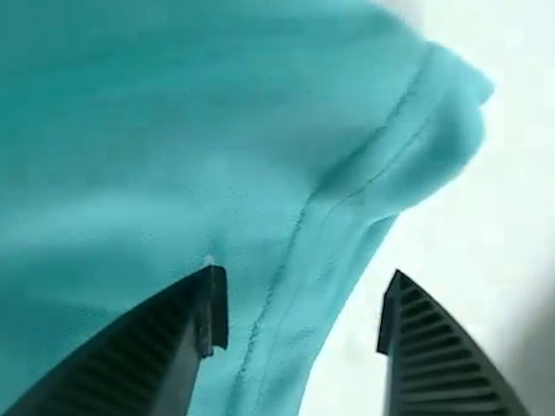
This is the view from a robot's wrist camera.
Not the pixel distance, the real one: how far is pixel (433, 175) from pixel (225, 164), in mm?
58mm.

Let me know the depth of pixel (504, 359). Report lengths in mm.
182mm.

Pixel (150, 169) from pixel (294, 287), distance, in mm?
54mm.

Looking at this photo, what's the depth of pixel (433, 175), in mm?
158mm.

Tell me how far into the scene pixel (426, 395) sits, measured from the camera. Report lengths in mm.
90mm.

